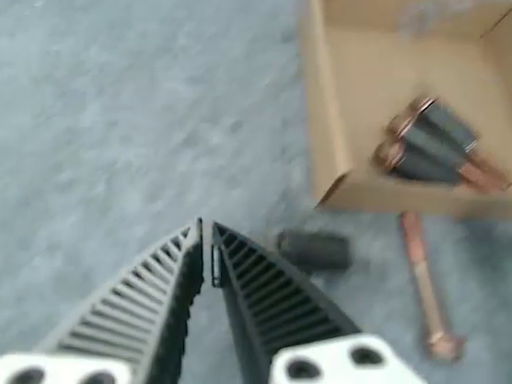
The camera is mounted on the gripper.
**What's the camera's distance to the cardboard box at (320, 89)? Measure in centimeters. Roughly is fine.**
20 cm

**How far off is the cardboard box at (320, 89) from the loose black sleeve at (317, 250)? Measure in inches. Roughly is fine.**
3 in

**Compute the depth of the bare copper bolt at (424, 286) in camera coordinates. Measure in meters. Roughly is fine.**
0.19 m

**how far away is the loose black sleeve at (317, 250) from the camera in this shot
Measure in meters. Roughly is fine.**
0.17 m

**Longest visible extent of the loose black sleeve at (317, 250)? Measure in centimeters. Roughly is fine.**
3 cm

